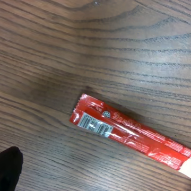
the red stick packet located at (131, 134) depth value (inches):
6.6
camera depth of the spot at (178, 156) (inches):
6.7
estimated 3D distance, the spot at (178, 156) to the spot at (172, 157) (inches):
0.2
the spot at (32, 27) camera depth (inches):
6.6
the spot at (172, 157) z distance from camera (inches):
6.7
